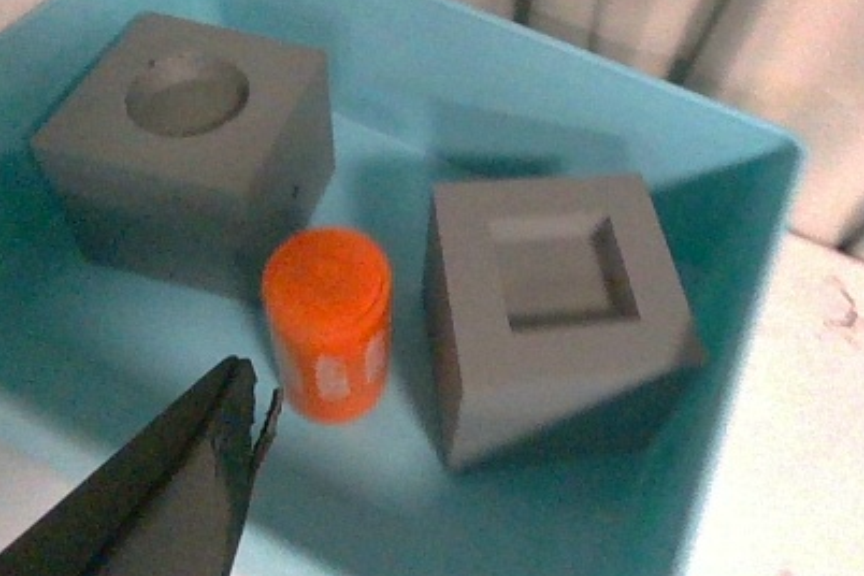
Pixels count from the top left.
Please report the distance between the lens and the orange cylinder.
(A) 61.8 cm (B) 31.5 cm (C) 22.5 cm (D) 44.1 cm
B
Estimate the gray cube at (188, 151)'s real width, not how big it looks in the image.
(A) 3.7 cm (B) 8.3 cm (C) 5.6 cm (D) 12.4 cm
D
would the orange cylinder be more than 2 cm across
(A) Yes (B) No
A
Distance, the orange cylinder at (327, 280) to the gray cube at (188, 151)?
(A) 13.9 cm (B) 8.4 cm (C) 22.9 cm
B
